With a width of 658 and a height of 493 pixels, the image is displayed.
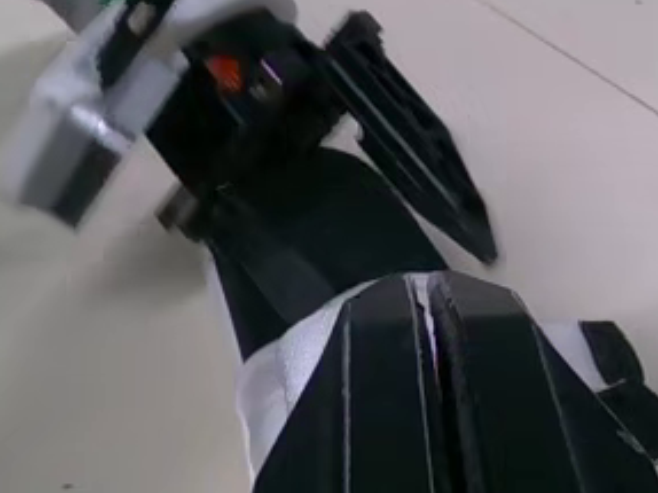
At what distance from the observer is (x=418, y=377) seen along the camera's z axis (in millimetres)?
74

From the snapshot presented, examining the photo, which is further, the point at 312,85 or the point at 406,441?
the point at 312,85

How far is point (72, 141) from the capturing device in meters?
0.22

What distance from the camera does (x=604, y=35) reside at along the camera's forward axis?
483 millimetres

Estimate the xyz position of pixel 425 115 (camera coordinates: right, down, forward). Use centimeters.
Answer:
(2.6, -3.6, 24.3)

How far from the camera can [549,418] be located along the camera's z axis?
0.07 meters

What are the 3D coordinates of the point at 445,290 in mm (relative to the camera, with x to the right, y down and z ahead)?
(11, 4, 86)

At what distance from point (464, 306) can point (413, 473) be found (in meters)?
0.02

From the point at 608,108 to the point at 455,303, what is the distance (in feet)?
1.24

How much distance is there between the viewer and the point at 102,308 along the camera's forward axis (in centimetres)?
33.1

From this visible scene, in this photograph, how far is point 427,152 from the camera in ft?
0.77

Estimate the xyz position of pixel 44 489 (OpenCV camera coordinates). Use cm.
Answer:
(-8.8, 7.5, 28.0)

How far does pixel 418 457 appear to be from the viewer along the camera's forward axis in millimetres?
67

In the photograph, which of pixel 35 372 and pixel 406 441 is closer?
pixel 406 441

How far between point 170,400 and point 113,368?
2.6 cm

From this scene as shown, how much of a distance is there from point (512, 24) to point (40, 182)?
0.34 meters

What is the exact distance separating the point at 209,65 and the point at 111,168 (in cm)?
5.1

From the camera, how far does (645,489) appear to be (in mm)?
66

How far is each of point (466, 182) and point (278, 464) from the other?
6.74 inches

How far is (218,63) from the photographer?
10.19 inches
